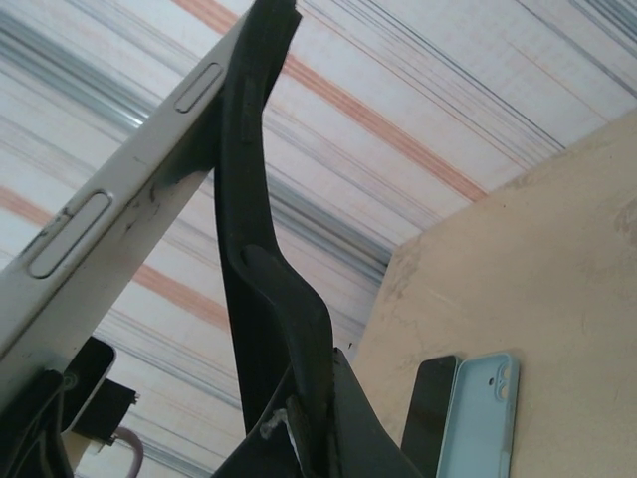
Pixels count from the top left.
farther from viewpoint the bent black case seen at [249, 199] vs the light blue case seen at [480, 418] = light blue case
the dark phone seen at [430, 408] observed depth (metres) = 0.421
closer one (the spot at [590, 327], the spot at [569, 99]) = spot at [590, 327]
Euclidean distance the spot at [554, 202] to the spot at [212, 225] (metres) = 0.557
